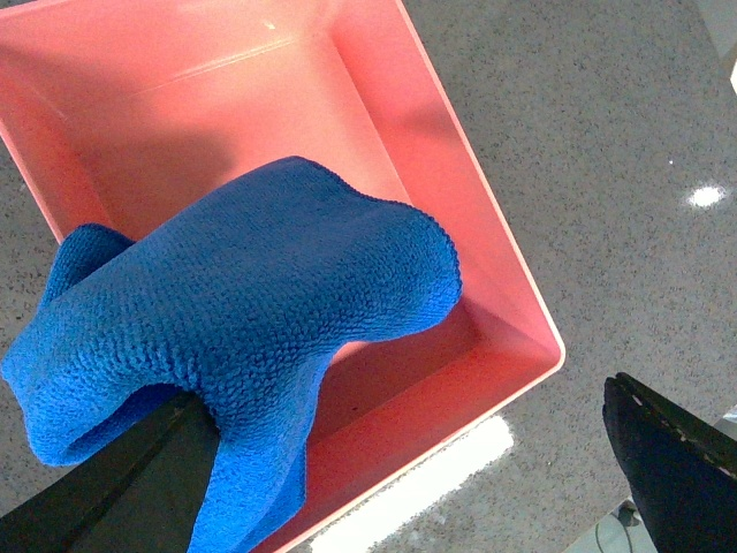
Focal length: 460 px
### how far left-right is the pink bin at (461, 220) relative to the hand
58 mm to the right.

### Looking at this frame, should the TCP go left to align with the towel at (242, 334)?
Yes.

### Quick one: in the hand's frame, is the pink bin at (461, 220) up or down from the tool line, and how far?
58 mm down.

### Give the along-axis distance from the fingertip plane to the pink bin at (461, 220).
About 233 mm.

